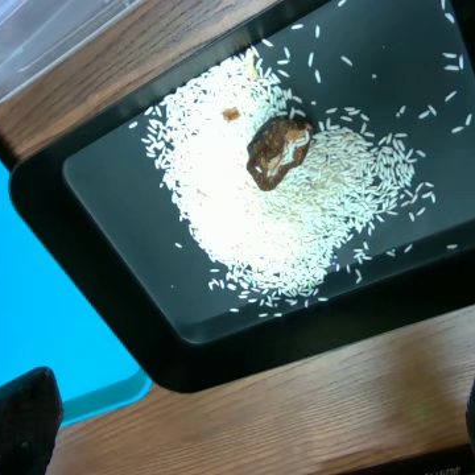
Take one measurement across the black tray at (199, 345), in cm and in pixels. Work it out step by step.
Real size ≈ 19.7 cm
Opposite edges: (236, 29), (337, 345)
Apparent size = sqrt((337 - 236)^2 + (345 - 29)^2) = 332 px
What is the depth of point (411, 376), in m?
0.321
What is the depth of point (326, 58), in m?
0.227
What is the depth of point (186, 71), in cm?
23.8
